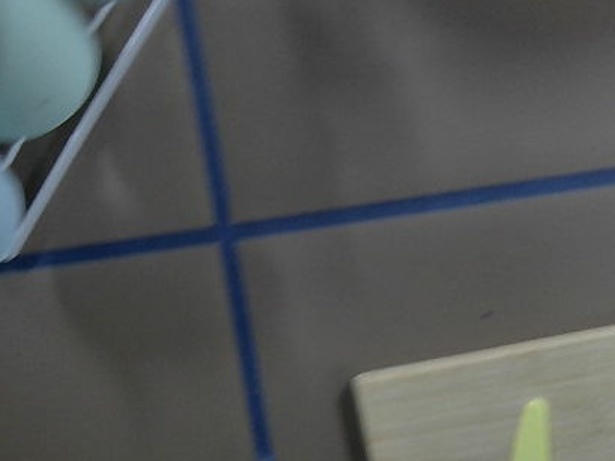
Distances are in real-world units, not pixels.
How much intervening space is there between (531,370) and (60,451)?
264mm

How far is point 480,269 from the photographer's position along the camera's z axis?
0.39 m

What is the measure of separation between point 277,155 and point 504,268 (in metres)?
0.14

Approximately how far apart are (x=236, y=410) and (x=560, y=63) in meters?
0.26

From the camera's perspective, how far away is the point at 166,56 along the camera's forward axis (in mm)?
388

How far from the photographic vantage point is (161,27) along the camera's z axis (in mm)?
388

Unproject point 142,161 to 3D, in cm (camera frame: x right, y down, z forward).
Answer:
(-9.2, -3.8, 38.8)

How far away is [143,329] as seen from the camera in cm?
38.7

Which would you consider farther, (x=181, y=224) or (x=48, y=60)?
(x=181, y=224)

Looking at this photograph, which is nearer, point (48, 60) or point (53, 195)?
point (48, 60)

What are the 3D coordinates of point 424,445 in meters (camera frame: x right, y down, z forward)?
(0.063, 0.115, 0.372)

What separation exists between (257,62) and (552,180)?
0.17 m

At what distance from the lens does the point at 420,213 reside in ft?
1.27

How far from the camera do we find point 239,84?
15.27 inches

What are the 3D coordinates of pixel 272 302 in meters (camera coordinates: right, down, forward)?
(-0.019, 0.040, 0.387)

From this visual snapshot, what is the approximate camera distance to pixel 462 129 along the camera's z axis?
38.8 centimetres

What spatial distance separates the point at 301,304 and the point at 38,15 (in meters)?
0.20

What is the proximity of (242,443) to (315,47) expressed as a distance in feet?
0.73

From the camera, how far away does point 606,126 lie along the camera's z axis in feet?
1.27

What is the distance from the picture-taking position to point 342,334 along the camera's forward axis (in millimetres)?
387

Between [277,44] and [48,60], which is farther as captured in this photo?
[277,44]
